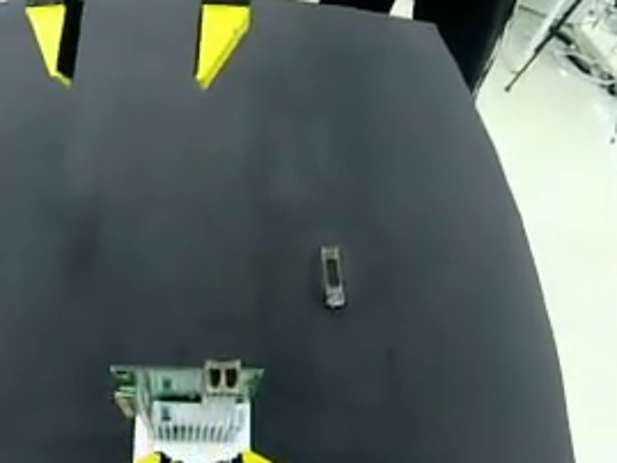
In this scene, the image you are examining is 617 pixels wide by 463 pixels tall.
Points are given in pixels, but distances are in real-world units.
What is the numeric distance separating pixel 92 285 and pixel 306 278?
0.172 meters

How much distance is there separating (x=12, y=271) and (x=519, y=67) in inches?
98.18

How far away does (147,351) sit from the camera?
0.334 meters

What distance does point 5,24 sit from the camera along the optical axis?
531 mm

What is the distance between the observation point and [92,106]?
463mm

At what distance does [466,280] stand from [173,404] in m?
0.295

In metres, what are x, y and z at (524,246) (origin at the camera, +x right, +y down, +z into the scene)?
(0.222, 0.010, 0.463)

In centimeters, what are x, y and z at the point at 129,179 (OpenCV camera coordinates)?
(-16.0, -4.9, 41.9)

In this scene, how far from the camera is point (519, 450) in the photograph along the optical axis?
1.127 feet

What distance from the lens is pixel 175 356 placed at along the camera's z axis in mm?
336

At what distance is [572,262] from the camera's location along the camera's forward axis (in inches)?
61.97

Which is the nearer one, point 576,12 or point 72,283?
point 72,283

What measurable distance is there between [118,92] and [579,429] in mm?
1461

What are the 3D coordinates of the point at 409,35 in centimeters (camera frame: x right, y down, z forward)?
(15.1, -27.8, 64.3)

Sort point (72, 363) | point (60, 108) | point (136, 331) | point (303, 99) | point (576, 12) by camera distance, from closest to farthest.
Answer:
point (72, 363) → point (136, 331) → point (60, 108) → point (303, 99) → point (576, 12)

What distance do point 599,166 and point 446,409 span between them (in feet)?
6.862

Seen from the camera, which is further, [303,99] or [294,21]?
[294,21]

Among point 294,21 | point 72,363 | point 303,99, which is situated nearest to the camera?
point 72,363

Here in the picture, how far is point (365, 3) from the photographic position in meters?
1.012

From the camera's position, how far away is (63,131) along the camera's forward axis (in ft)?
1.435

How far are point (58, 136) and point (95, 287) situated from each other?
0.597ft

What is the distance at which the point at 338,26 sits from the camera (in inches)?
24.47

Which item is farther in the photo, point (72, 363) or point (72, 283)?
point (72, 283)
